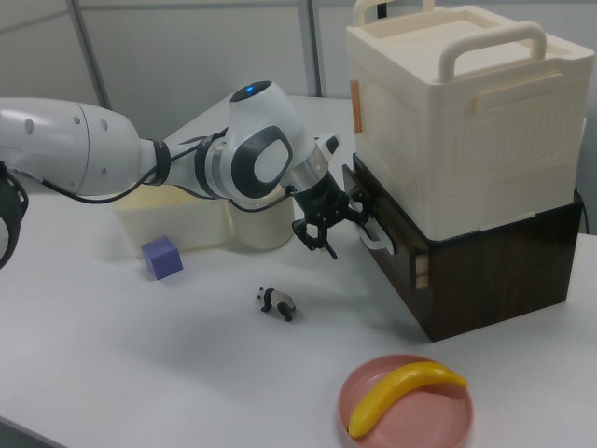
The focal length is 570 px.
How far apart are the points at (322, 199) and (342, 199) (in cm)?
5.2
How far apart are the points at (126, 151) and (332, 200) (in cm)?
38.2
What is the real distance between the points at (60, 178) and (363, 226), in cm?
53.8
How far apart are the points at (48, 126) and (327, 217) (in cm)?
50.0
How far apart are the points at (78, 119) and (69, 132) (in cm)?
2.2
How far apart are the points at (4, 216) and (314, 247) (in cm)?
56.2
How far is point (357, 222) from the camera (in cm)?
99.2
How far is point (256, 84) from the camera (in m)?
0.840
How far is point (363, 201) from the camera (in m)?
0.971
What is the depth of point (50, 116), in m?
0.604
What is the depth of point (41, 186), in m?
0.613
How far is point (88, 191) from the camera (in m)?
0.649
